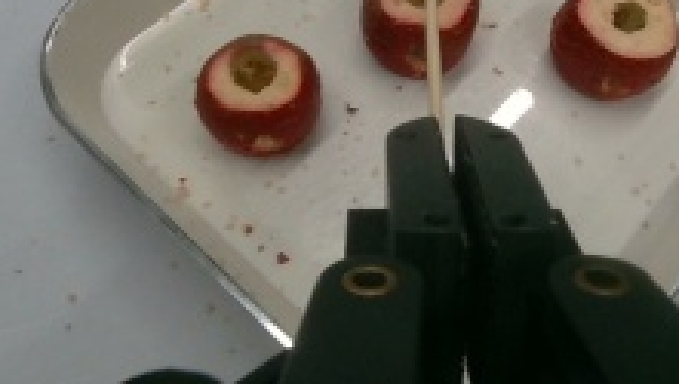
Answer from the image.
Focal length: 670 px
<question>Report the point-to-point distance between the surface at (145,26) and the surface at (330,81).</question>
<answer>53 mm</answer>
<question>Give the depth of the surface at (606,130) relative to the camera.</question>
<answer>166 mm</answer>
<question>camera to the surface at (499,268) distance pls</question>
<answer>74 mm</answer>
<question>How far is the surface at (517,35) from the surface at (173,50)?</question>
<answer>93 mm</answer>
<question>Please estimate how far the surface at (606,130) lies from the surface at (499,268).</question>
<answer>108 mm</answer>
<question>the depth at the surface at (173,50)?</question>
<answer>178 mm</answer>
